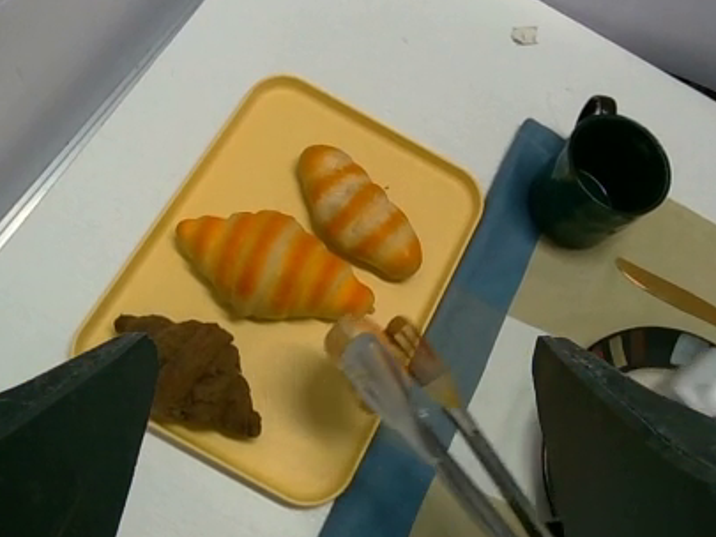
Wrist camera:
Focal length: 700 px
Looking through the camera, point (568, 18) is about 701 mm away.
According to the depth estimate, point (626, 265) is 607 mm from the camera.
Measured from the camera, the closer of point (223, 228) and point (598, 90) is point (223, 228).
